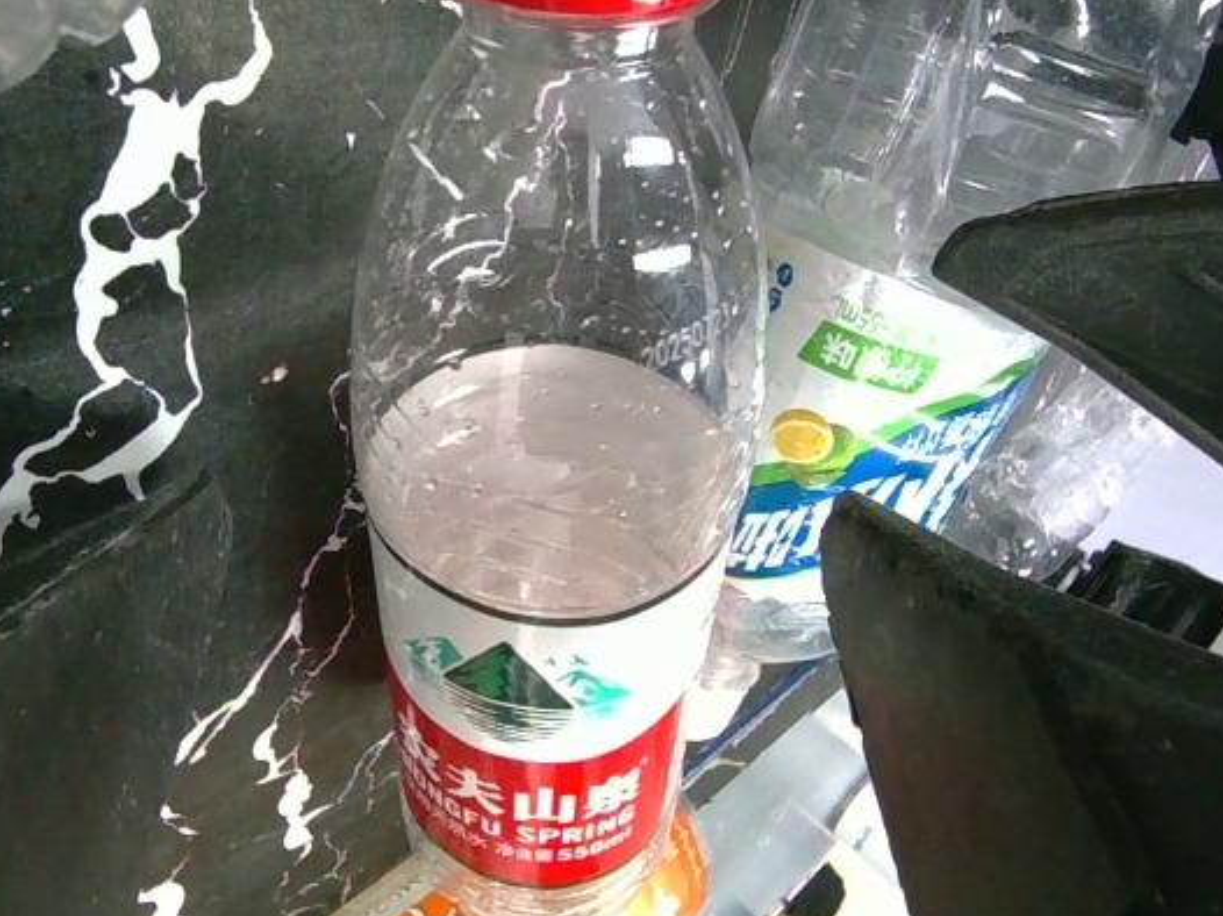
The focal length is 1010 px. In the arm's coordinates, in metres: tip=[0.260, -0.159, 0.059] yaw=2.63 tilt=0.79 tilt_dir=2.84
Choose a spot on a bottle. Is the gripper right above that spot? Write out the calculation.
Bottle: at (989, 59)
Where the gripper would land: (517, 503)
Error right in the image ~ 0.109 m
Error up in the image ~ 0.037 m
Image right, in the arm's axes = (cos(yaw), sin(yaw)) = (cos(2.63), sin(2.63)) = (-0.872, 0.490)
Image up, in the arm's axes = (-sin(yaw), cos(yaw)) = (-0.490, -0.872)
Move = error right * image right + error up * image up = 0.109 * (-0.872, 0.490) + 0.037 * (-0.490, -0.872) = (-0.113, 0.021) m
Target = tip + move = (0.260, -0.159) + (-0.113, 0.021) = (0.147, -0.138) m
Length of the move = sqrt((-0.113)**2 + 0.021**2) = 0.115 m
Lined up (within 0.02 m)? 0.115 >= 0.02, so no
